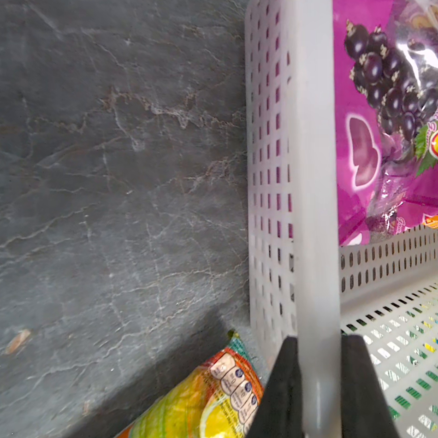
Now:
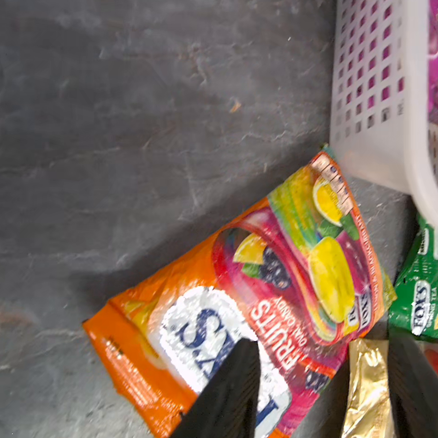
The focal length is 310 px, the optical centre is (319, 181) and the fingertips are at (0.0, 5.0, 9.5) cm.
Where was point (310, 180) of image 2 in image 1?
[201, 398]
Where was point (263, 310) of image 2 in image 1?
out of view
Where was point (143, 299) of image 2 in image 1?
out of view
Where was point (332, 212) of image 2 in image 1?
out of view
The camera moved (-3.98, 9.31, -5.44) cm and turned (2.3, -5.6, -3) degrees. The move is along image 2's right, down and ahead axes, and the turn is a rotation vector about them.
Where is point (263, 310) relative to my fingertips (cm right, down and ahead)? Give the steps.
Match in image 1: out of view, so can't triangulate
Depth by eye: about 17.2 cm
Right of the camera: about -3.1 cm
Down from the camera: about 6.7 cm
Offset = (right, down, depth) - fingertips = (-3.1, 6.7, 17.2) - (0.0, 5.0, 9.5) = (-3.1, 1.7, 7.7) cm
Between the fingers? no
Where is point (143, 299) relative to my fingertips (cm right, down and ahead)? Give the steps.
Match in image 1: out of view, so can't triangulate
Depth by eye: about 14.6 cm
Right of the camera: about -8.3 cm
Down from the camera: about 5.2 cm
Offset = (right, down, depth) - fingertips = (-8.3, 5.2, 14.6) - (0.0, 5.0, 9.5) = (-8.3, 0.2, 5.1) cm
Between the fingers? no
